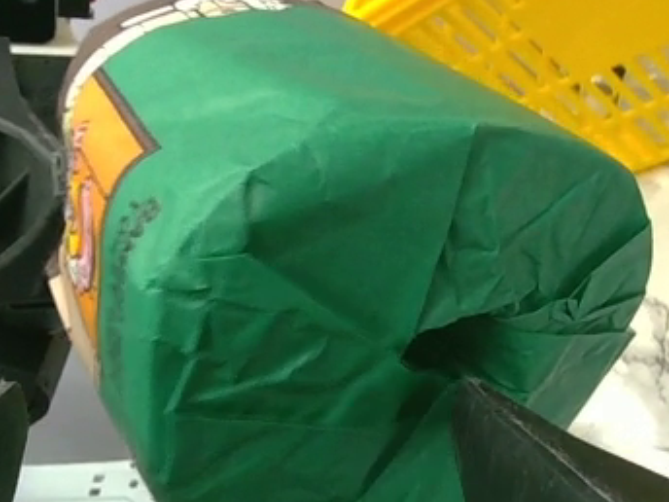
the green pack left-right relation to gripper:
Right.
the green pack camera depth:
4.5 in.
